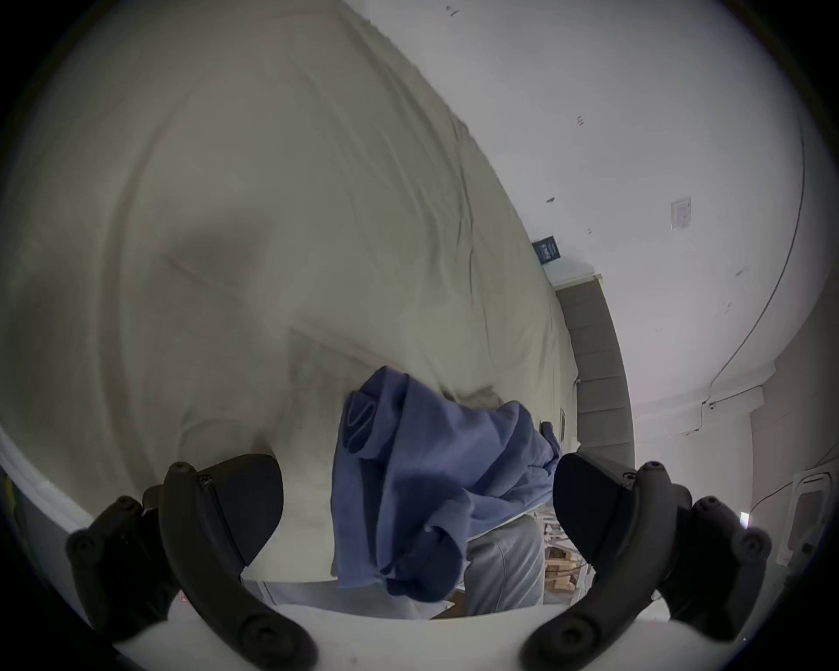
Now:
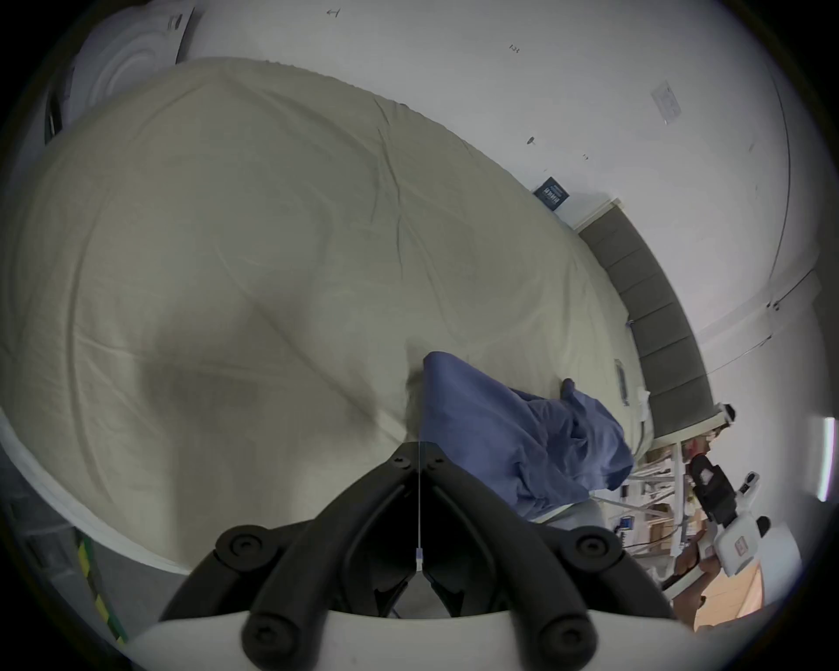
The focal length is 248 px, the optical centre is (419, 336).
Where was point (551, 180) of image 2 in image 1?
[551, 238]
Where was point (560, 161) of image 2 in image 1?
[568, 227]
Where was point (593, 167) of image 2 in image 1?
[592, 241]
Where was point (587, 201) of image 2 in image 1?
[573, 267]
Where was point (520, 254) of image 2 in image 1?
[525, 304]
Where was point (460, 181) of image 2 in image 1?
[499, 223]
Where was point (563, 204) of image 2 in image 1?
[552, 262]
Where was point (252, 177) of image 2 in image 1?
[382, 150]
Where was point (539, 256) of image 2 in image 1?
[533, 308]
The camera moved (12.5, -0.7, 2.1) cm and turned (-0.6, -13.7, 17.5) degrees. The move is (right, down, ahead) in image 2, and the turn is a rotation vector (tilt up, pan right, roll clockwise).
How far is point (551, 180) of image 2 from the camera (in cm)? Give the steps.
In image 1: (551, 238)
Lens distortion: too large to triangulate
Depth by eye ≈ 97.0 cm
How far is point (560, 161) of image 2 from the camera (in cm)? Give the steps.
In image 1: (568, 227)
Lens distortion: too large to triangulate
Depth by eye ≈ 87.1 cm
